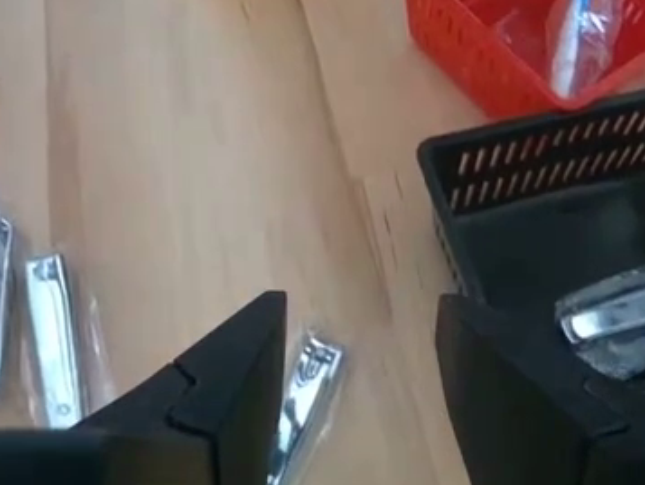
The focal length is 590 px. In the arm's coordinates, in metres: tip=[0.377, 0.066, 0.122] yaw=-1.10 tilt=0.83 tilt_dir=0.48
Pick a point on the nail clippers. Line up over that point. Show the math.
Nail clippers: pixel (309, 388)
Going straight down, the gripper lands at: (348, 417)
Offset right in the picture ≈ -0.015 m
Offset up in the picture ≈ 0.010 m
Picture right, in the arm's axes = (cos(yaw), sin(yaw)) = (cos(-1.10), sin(-1.10)) = (0.454, -0.891)
Picture up, in the arm's axes = (-sin(yaw), cos(yaw)) = (0.891, 0.454)
Move = offset right × picture right + offset up × picture up = -0.015 × (0.454, -0.891) + 0.010 × (0.891, 0.454) = (0.002, 0.018) m
Target = tip + move = (0.377, 0.066) + (0.002, 0.018) = (0.379, 0.084) m
Distance to move = √(0.002² + 0.018²) = 0.018 m
Lined up before the move (within 0.02 m)? 0.018 < 0.02, so yes
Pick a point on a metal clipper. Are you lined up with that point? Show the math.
Metal clipper: pixel (642, 310)
Going straight down, the gripper lands at: (348, 417)
Offset right in the picture ≈ 0.121 m
Offset up in the picture ≈ 0.041 m
Picture right, in the arm's axes = (cos(yaw), sin(yaw)) = (cos(-1.10), sin(-1.10)) = (0.454, -0.891)
Picture up, in the arm's axes = (-sin(yaw), cos(yaw)) = (0.891, 0.454)
Move = offset right × picture right + offset up × picture up = 0.121 × (0.454, -0.891) + 0.041 × (0.891, 0.454) = (0.091, -0.089) m
Target = tip + move = (0.377, 0.066) + (0.091, -0.089) = (0.468, -0.023) m
Distance to move = √(0.091² + (-0.089)²) = 0.127 m
Lined up (within 0.02 m)? 0.127 ≥ 0.02, so no
